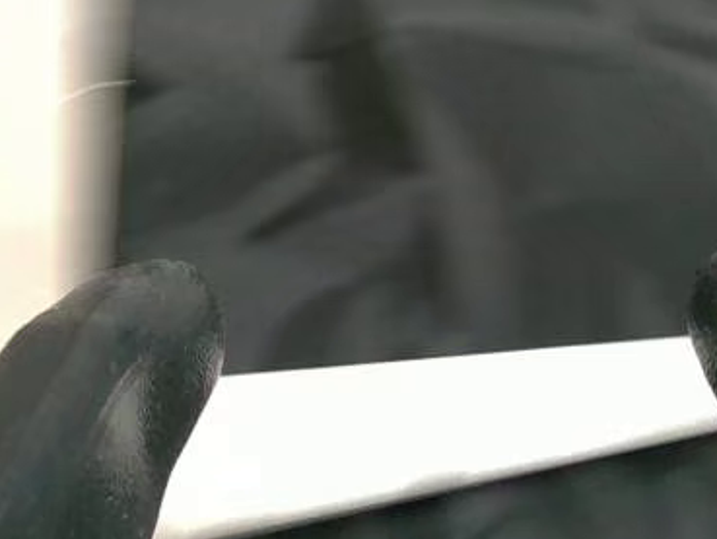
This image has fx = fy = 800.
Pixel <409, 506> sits 9 in from the camera.
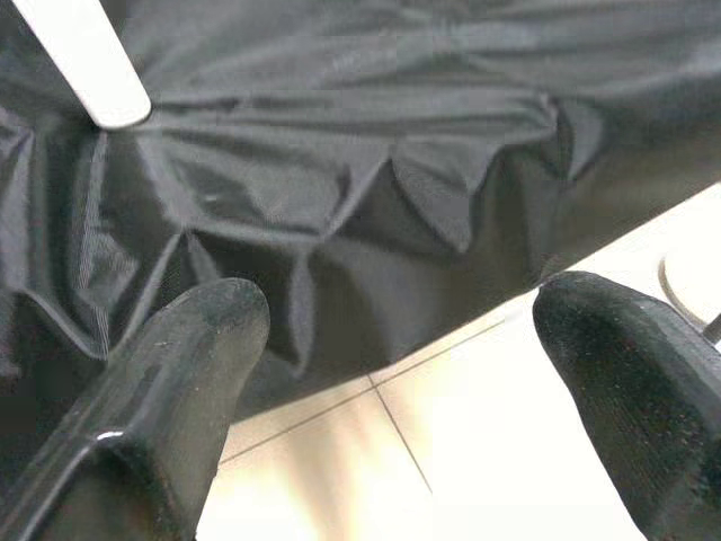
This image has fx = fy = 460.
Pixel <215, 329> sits 3 in from the camera.
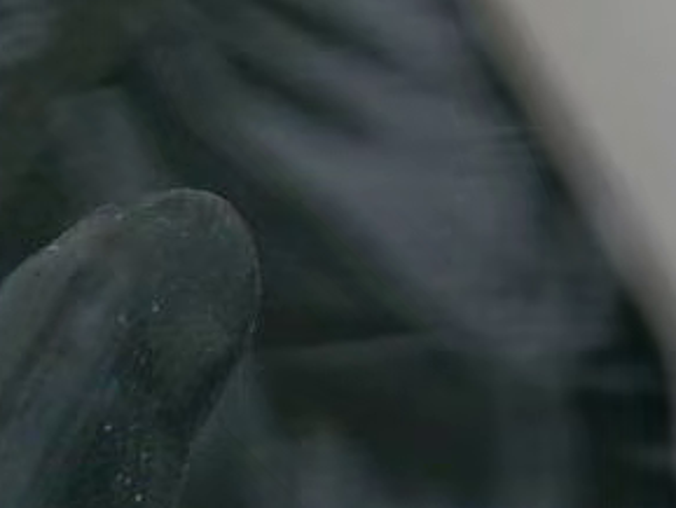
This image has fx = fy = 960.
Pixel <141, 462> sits 3 in from the camera.
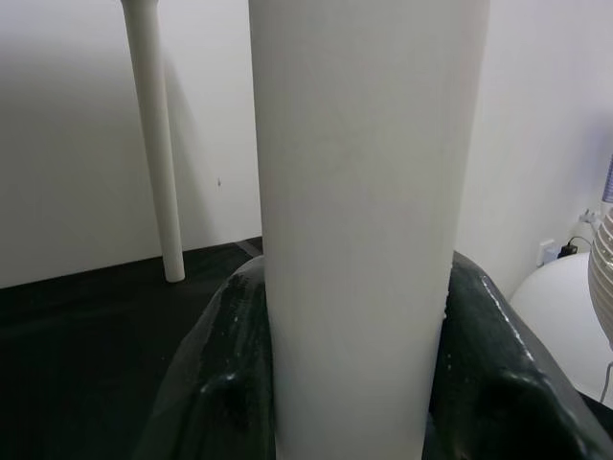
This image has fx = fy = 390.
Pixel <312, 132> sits 2 in from the camera.
